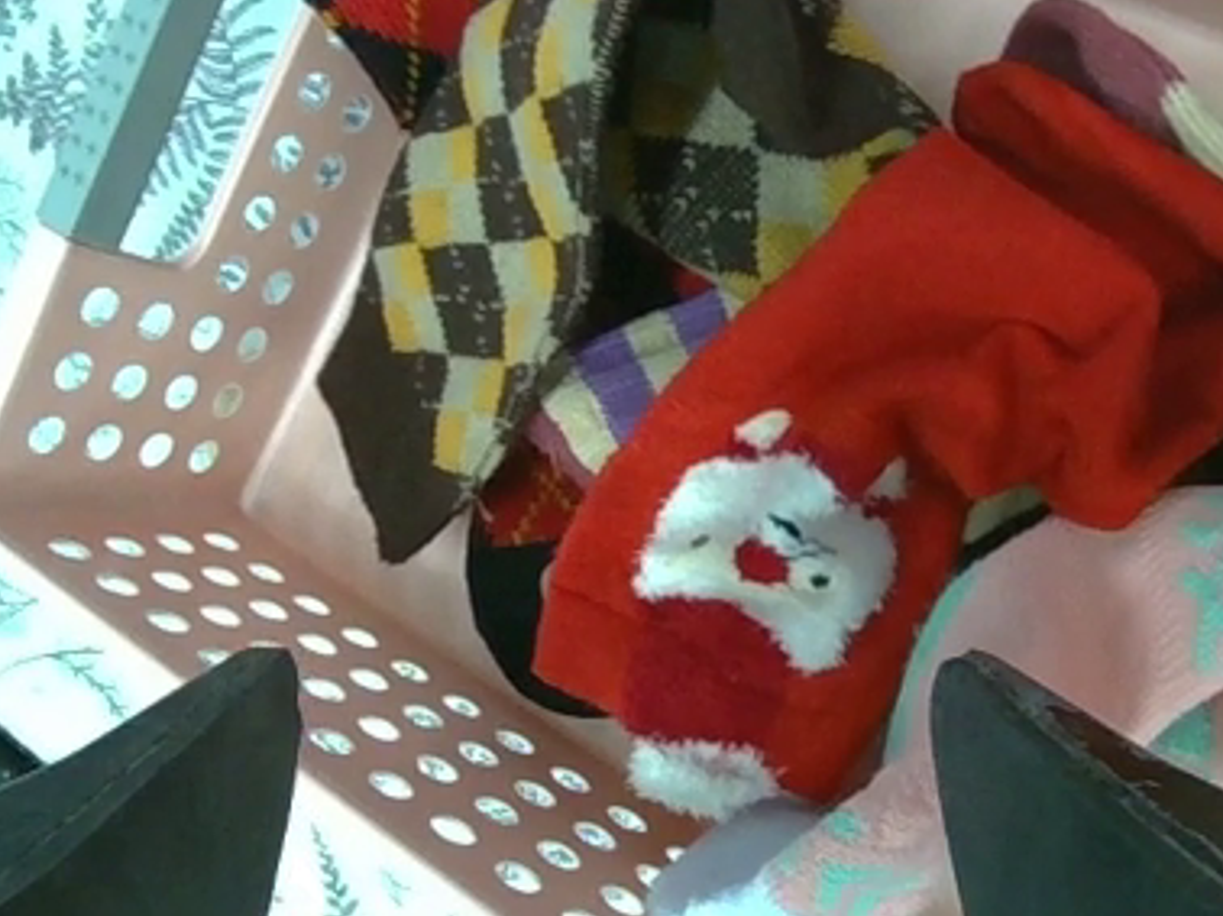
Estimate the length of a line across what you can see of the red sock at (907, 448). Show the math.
Actual span: about 13.2 cm
Edges: (633, 733), (1185, 160)
Span in the image = sqrt((1185 - 633)^2 + (733 - 160)^2) = 796 px
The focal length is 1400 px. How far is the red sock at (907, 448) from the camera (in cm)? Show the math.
Distance = focal length * actual span / span in the image = 1400 * 13.2 / 796 = 23.2 cm
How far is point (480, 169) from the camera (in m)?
0.28
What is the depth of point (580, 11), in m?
0.23
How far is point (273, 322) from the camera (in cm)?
33.2
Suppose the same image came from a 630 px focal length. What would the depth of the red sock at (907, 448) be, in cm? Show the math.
Distance = focal length * actual span / span in the image = 630 * 13.2 / 796 = 10.4 cm
